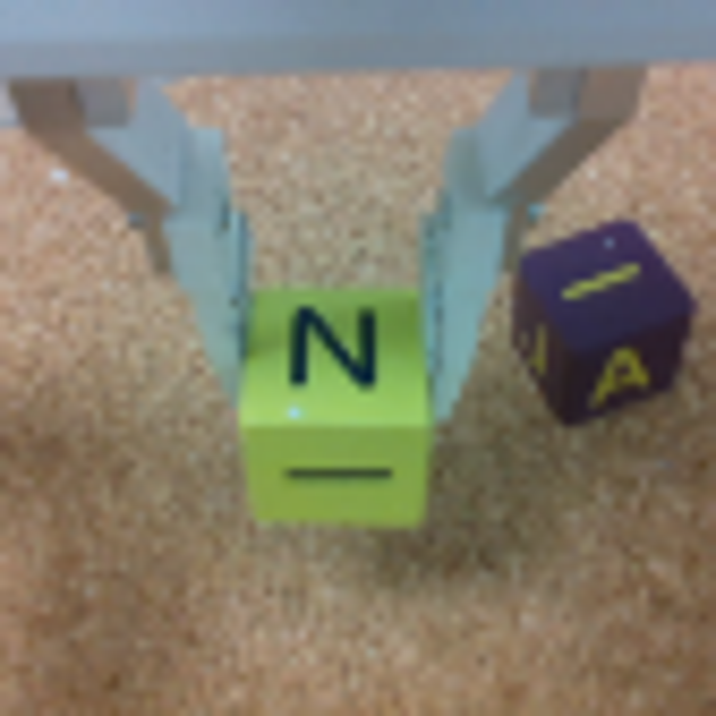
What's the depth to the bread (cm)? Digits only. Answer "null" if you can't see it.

null

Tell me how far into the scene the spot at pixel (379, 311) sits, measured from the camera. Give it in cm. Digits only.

18.9

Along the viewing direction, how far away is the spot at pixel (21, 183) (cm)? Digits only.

33.1

